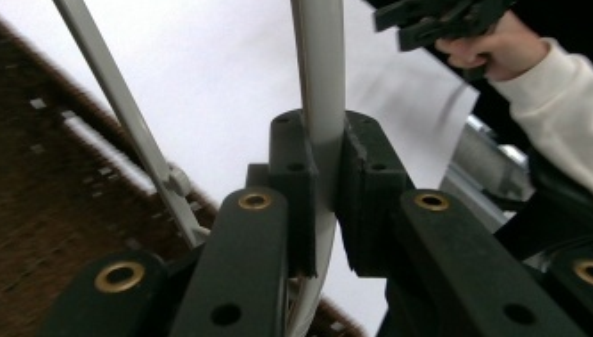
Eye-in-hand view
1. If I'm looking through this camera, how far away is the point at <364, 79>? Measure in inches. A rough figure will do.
Around 21 inches.
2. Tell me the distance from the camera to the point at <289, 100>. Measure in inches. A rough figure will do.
Around 18 inches.
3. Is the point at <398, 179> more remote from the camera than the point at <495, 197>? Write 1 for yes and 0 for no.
0
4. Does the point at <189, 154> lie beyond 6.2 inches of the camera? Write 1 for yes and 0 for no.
1
